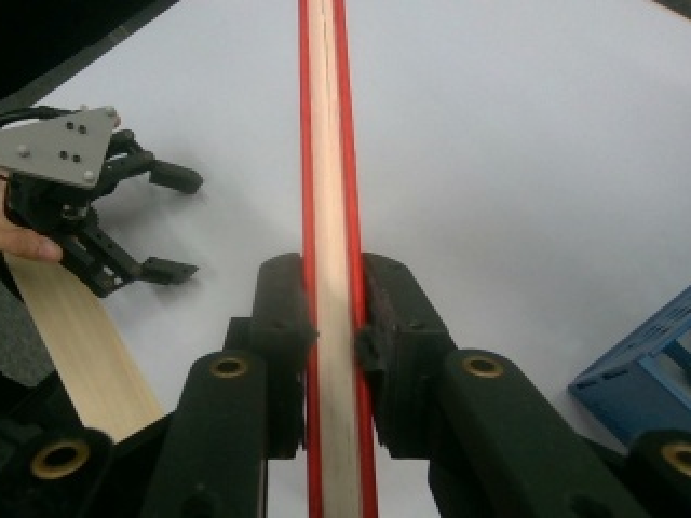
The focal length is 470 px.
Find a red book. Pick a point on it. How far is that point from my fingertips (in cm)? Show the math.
Where the fingertips would meet: pixel (323, 286), depth ≈ 11.2 cm
Red book: pixel (329, 162), depth ≈ 11.1 cm
Ahead = object depth − fingertip depth = 11.1 − 11.2 = -0.1 cm
Right of the fingertips ≈ 0.1 cm
Down from the fingertips ≈ -2.9 cm
Distance = √(ahead² + right² + down²) = √((-0.1)² + 0.1² + (-2.9)²) = 2.9 cm
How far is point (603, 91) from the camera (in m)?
0.357
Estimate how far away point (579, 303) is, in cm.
30.6
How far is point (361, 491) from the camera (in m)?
0.081
